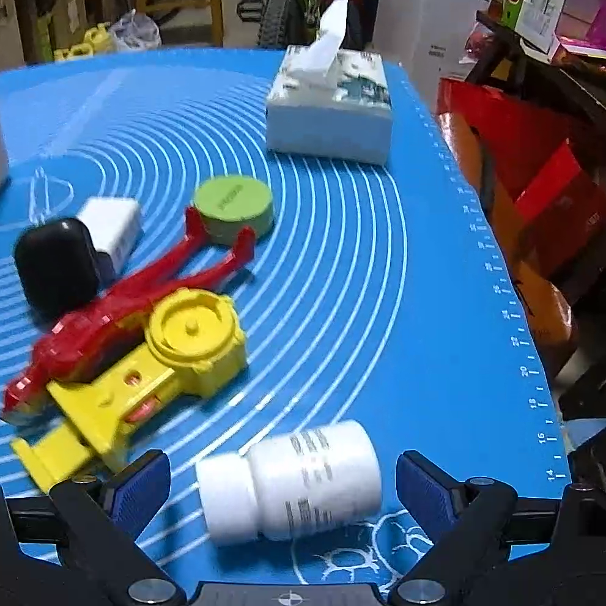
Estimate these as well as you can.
Input: If you crop this photo from the top edge downward, is the yellow toy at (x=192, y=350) the last of the two to be cut away, compared with the white bottle at (x=315, y=480)?
Output: No
Input: From the viewpoint of someone facing the lens, which side is the yellow toy on when compared to the white bottle at (x=315, y=480), left or right?
Output: Right
Input: If we keep only the pixel columns to the left of the white bottle at (x=315, y=480)'s center, is the yellow toy's center kept?
Output: Yes
